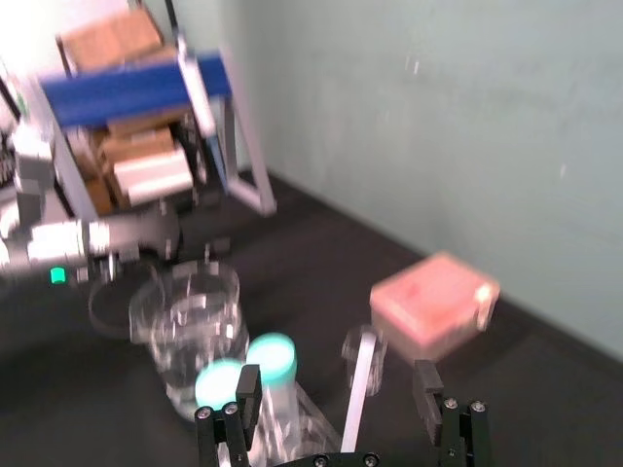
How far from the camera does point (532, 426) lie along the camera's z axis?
33.3 centimetres

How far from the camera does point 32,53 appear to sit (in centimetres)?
204.2

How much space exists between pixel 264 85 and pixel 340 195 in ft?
1.587

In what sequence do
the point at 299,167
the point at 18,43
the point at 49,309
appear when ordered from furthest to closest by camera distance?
the point at 18,43 → the point at 299,167 → the point at 49,309

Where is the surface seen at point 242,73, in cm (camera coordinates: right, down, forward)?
(-26.7, -61.4, 140.9)

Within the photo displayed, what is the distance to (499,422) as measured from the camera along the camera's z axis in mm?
339

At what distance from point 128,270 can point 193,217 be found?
0.570 feet

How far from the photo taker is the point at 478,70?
0.678m

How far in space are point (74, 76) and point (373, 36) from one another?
60.5cm

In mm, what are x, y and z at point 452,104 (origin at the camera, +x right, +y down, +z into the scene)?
(268, -265, 747)

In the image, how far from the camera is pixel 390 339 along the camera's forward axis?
0.420 m

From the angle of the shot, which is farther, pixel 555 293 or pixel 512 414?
pixel 555 293

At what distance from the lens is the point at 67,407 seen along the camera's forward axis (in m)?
0.389

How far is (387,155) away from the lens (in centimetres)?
95.1

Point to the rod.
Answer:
(362, 382)

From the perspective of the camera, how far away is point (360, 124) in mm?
988

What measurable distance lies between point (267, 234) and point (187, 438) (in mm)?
359

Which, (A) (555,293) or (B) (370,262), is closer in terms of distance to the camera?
(B) (370,262)
